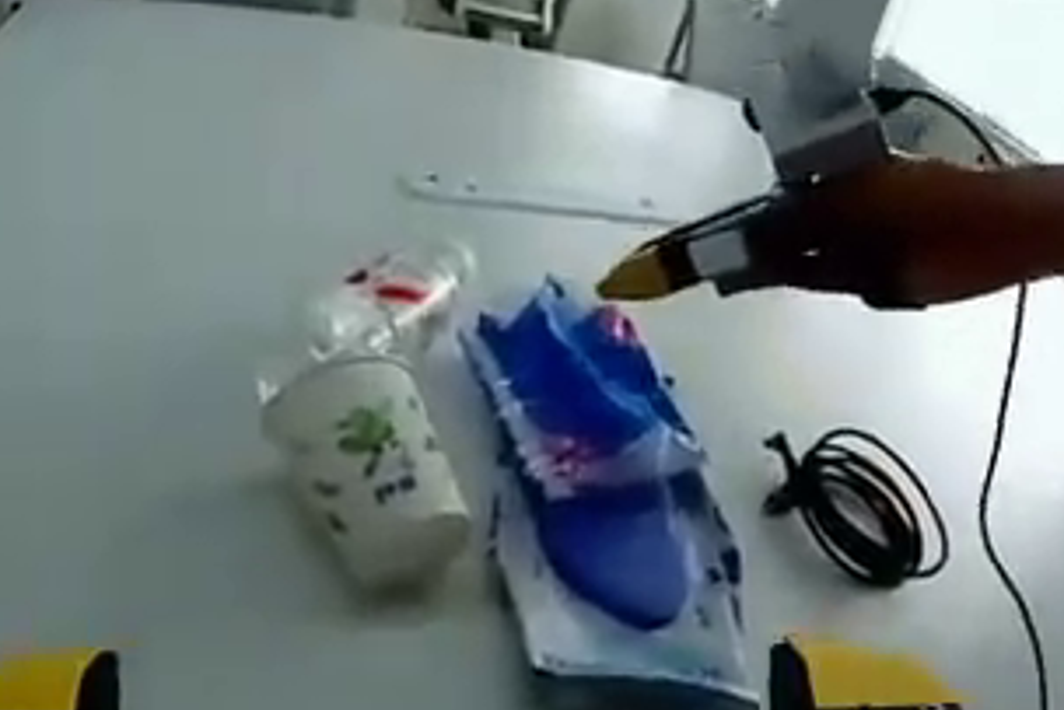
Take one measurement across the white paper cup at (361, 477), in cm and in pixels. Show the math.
True size: about 5.7 cm
Opposite edges: (306, 505), (434, 441)
Size in the image = sqrt((434 - 306)^2 + (505 - 441)^2) = 143 px
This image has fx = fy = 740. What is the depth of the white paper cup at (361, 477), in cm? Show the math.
Depth = focal length * true size / size in the image = 740 * 5.7 / 143 = 29.5 cm
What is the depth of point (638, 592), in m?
0.31
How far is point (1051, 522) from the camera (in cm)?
44.6
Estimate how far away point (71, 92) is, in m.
0.63
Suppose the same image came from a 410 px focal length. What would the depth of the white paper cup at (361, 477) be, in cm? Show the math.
Depth = focal length * true size / size in the image = 410 * 5.7 / 143 = 16.3 cm
